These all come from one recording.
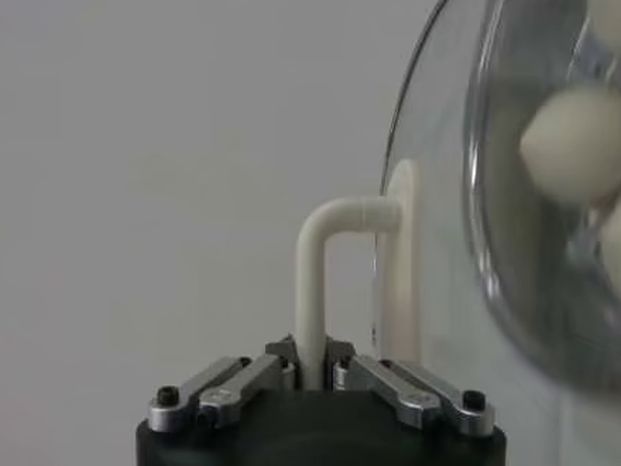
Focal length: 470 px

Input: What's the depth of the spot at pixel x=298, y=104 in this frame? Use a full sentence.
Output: Seen from the camera, the spot at pixel x=298, y=104 lies at a depth of 57.4cm.
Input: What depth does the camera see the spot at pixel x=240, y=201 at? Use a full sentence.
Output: The spot at pixel x=240, y=201 has a depth from the camera of 56.0cm.
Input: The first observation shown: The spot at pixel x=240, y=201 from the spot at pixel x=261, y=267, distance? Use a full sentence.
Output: As the crow flies, the spot at pixel x=240, y=201 to the spot at pixel x=261, y=267 is 8.4cm.
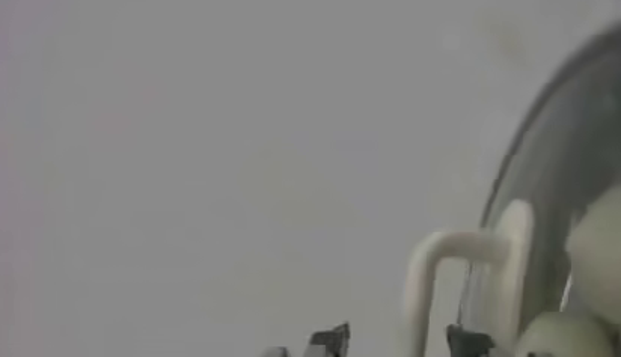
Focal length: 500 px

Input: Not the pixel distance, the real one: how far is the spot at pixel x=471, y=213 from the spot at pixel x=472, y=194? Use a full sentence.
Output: Measured point to point, the spot at pixel x=471, y=213 and the spot at pixel x=472, y=194 are 2.2cm apart.
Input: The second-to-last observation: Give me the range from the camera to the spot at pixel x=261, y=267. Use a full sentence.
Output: The camera is separated from the spot at pixel x=261, y=267 by 55.7cm.
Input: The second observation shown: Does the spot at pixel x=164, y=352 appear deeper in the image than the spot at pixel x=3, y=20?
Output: No.
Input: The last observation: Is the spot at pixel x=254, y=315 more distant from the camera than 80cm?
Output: No.
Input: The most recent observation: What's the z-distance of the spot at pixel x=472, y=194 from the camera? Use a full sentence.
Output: Seen from the camera, the spot at pixel x=472, y=194 lies at a depth of 57.4cm.
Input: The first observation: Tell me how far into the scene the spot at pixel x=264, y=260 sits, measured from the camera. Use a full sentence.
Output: The spot at pixel x=264, y=260 lies at roughly 55.7cm from the camera.
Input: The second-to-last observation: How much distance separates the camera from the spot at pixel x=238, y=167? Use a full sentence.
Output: Along the camera's viewing axis, the spot at pixel x=238, y=167 is 56.3cm out.
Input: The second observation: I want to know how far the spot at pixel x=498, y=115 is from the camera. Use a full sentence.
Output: From the lens, the spot at pixel x=498, y=115 is about 59.3cm away.
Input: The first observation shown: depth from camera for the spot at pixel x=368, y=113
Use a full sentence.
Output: The z-distance from the camera to the spot at pixel x=368, y=113 is 58.0cm.
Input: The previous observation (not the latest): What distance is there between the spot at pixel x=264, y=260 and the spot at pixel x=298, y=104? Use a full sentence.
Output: The direct distance between the spot at pixel x=264, y=260 and the spot at pixel x=298, y=104 works out to 19.7cm.
